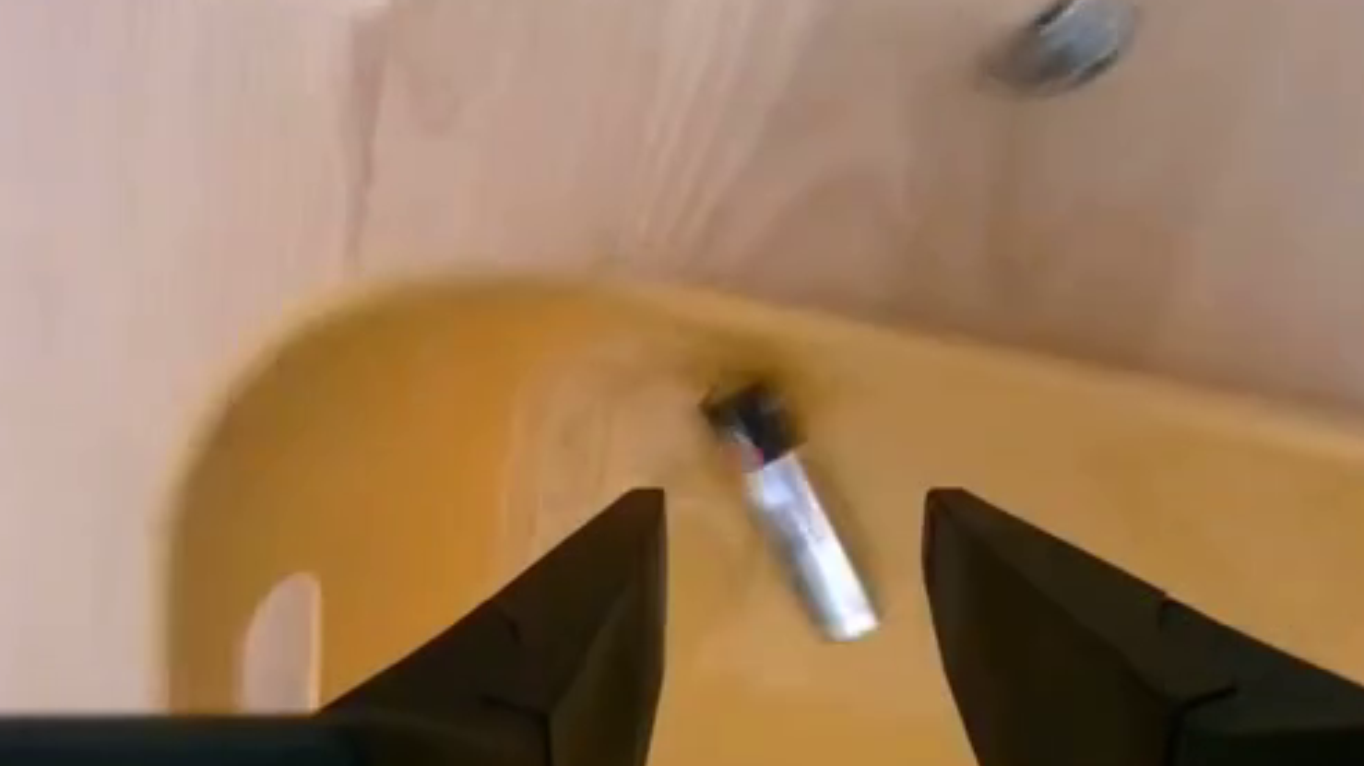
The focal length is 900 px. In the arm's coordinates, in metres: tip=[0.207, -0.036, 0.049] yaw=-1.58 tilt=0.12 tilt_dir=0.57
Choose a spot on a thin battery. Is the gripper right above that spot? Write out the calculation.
Thin battery: at (748, 410)
Spot straight below the gripper: (803, 402)
Offset right in the image ≈ -0.010 m
Offset up in the image ≈ -0.001 m
Image right, in the arm's axes = (cos(yaw), sin(yaw)) = (cos(-1.58), sin(-1.58)) = (-0.009, -1.000)
Image up, in the arm's axes = (-sin(yaw), cos(yaw)) = (1.000, -0.009)
Move = offset right × image right + offset up × image up = -0.010 × (-0.009, -1.000) + (-0.001) × (1.000, -0.009) = (-0.001, 0.010) m
Target = tip + move = (0.207, -0.036) + (-0.001, 0.010) = (0.206, -0.026) m
Length of the move = √((-0.001)² + 0.010²) = 0.010 m
Lined up (within 0.02 m)? 0.010 < 0.02, so yes
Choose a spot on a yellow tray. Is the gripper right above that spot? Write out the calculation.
Yellow tray: at (471, 407)
Spot straight below the gripper: (803, 402)
Offset right in the image ≈ -0.045 m
Offset up in the image ≈ 0.013 m
Image right, in the arm's axes = (cos(yaw), sin(yaw)) = (cos(-1.58), sin(-1.58)) = (-0.009, -1.000)
Image up, in the arm's axes = (-sin(yaw), cos(yaw)) = (1.000, -0.009)
Move = offset right × image right + offset up × image up = -0.045 × (-0.009, -1.000) + 0.013 × (1.000, -0.009) = (0.013, 0.045) m
Target = tip + move = (0.207, -0.036) + (0.013, 0.045) = (0.220, 0.009) m
Length of the move = √(0.013² + 0.045²) = 0.047 m
Lined up (within 0.02 m)? 0.047 ≥ 0.02, so no
